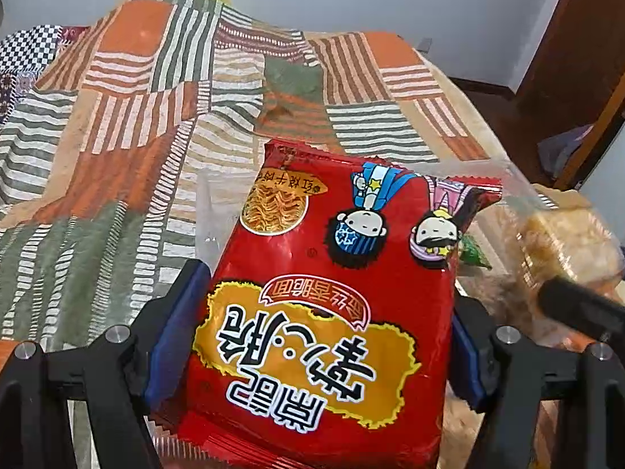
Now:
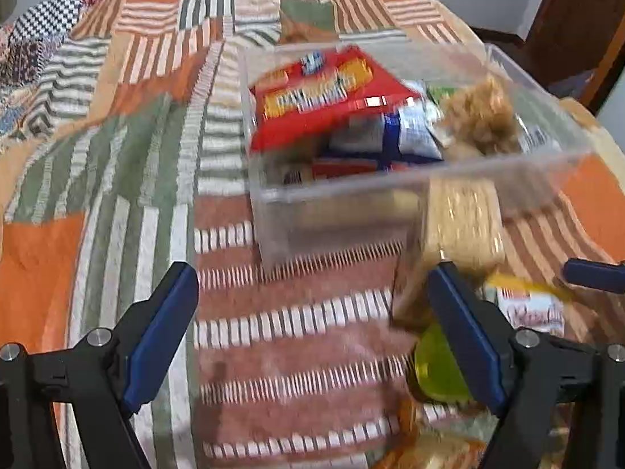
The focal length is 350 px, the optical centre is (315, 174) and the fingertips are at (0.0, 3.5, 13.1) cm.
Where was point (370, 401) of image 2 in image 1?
out of view
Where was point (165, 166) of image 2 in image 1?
[117, 302]
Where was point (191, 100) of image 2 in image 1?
[150, 209]
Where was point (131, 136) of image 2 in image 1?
[78, 261]
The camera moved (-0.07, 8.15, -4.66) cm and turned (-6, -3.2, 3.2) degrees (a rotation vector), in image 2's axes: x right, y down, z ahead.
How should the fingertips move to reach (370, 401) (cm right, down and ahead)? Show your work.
Match in image 1: out of view, so can't triangulate
Depth by eye ≈ 15.5 cm
Right of the camera ≈ 2.9 cm
Down from the camera ≈ 12.0 cm
Offset = (right, down, depth) − fingertips = (2.9, 12.0, 15.5) − (0.0, 3.5, 13.1) = (2.9, 8.5, 2.4) cm
If I closed now, would that point be between the fingertips? no
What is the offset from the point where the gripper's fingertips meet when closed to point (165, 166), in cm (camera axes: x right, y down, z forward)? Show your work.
Match in image 1: (117, 302)
Lens distortion: too large to triangulate
Depth by eye ≈ 27.0 cm
Right of the camera ≈ -12.4 cm
Down from the camera ≈ -0.6 cm
Offset = (right, down, depth) − fingertips = (-12.4, -0.6, 27.0) − (0.0, 3.5, 13.1) = (-12.4, -4.1, 13.9) cm
If I closed now, would that point be between the fingertips? no
